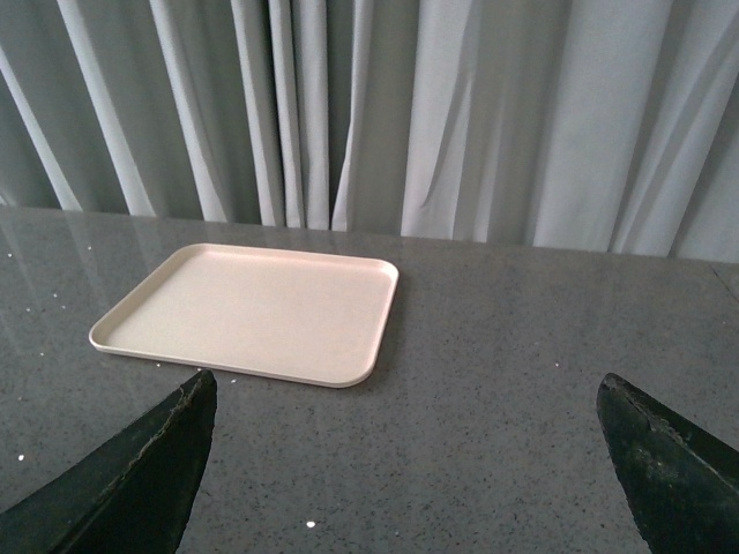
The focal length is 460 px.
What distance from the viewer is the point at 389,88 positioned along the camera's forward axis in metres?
0.589

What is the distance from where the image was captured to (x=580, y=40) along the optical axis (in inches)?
19.52

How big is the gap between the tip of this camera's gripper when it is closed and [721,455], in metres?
0.056

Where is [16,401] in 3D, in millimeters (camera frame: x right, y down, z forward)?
(-318, 107, 411)

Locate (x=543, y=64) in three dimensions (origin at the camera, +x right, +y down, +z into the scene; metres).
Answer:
(0.202, -0.255, 0.532)

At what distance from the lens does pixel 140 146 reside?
2.254 feet

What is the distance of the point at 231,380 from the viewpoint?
43.3cm

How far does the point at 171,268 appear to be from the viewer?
0.597m

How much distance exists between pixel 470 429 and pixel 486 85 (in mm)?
387

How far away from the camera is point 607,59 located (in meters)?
0.490

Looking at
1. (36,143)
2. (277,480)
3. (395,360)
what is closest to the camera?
(277,480)

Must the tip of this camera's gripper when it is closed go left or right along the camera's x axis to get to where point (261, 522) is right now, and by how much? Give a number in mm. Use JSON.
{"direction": "left", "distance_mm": 83}

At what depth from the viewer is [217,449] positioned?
36.7 cm

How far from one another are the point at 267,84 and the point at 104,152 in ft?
1.066

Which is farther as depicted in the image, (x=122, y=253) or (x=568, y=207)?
(x=122, y=253)

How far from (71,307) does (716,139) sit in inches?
30.42

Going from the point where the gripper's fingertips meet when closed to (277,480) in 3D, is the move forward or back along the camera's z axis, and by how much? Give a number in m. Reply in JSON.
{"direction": "forward", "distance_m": 0.244}

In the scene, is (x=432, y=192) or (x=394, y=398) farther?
(x=432, y=192)

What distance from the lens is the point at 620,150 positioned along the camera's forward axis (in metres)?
0.537

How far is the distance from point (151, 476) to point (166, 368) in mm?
409

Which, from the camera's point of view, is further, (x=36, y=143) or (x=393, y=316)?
(x=36, y=143)

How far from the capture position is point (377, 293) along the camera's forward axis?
55.3 centimetres

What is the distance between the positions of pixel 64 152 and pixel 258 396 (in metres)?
0.582

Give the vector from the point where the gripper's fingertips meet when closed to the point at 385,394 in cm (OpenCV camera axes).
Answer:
(0.6, 7.9, 31.7)

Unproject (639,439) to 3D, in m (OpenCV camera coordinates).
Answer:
(0.050, 0.029, 0.085)

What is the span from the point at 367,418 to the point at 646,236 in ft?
1.498

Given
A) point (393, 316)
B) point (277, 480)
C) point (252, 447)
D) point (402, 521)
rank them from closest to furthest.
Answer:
point (402, 521)
point (277, 480)
point (252, 447)
point (393, 316)
